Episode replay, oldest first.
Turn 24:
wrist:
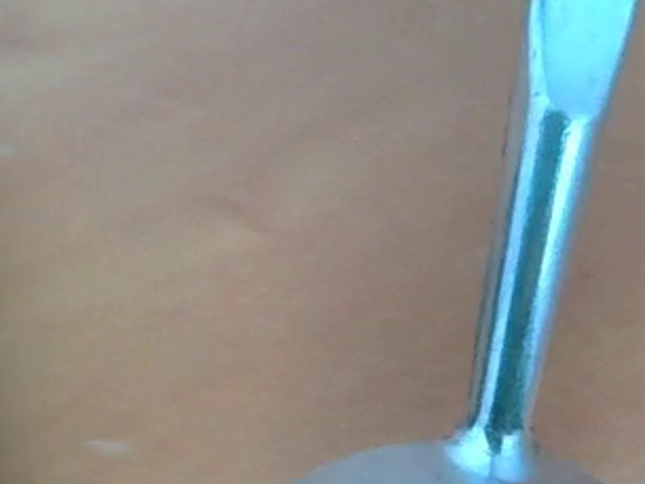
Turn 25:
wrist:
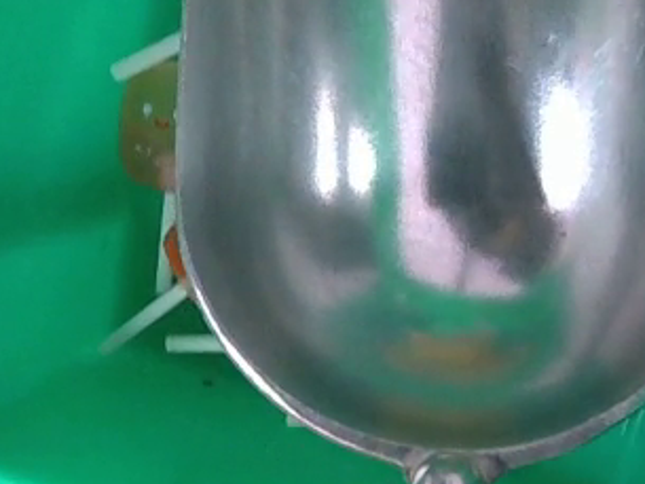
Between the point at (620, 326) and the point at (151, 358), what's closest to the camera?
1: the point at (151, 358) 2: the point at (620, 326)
2
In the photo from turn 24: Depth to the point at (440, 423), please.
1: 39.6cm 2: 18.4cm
2
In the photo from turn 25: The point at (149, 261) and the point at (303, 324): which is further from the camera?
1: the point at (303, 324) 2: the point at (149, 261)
2
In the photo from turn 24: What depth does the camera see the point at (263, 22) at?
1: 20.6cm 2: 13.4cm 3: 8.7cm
1
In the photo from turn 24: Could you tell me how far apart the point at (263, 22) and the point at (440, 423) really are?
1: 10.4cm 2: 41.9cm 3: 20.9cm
1
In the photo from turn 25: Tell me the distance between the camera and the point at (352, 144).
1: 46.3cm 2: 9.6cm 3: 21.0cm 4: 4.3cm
2
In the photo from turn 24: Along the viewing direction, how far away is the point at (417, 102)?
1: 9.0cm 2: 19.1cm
2
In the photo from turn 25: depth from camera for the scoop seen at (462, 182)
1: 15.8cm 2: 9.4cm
2
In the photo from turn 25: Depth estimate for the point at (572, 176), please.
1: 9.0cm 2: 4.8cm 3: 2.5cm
1
